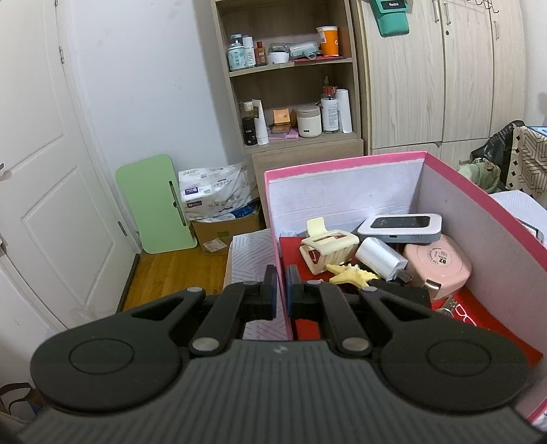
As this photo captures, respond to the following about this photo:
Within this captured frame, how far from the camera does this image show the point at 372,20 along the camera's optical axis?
0.68 m

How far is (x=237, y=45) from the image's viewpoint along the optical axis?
789 mm

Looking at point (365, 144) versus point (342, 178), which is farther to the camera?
point (365, 144)

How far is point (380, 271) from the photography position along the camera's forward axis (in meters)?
0.22

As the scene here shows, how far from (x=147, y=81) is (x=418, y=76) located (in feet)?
4.12

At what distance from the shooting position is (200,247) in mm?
1474

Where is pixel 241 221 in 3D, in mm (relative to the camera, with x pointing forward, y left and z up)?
(1269, 185, -52)

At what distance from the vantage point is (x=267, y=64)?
884 mm

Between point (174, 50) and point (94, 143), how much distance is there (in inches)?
26.94

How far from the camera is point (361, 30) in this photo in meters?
0.71

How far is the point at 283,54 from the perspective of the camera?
0.85 metres

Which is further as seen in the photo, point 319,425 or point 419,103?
point 419,103

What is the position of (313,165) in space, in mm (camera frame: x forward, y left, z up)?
(271, -38, 49)

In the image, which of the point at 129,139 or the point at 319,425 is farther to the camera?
the point at 129,139

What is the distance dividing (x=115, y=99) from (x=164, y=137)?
0.37 metres

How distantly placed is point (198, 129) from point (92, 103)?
66.2 cm

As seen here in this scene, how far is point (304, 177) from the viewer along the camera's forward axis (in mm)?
276

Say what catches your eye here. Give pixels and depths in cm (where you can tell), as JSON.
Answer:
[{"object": "white-grey router", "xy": [402, 225], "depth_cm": 26.1}, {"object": "green board", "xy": [154, 205], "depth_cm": 134.5}, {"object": "yellow starfish", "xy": [352, 273], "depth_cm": 20.9}, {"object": "white charger", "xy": [381, 258], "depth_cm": 22.1}, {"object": "pink box", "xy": [342, 164], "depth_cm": 27.3}, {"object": "cardboard carton", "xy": [226, 232]}]
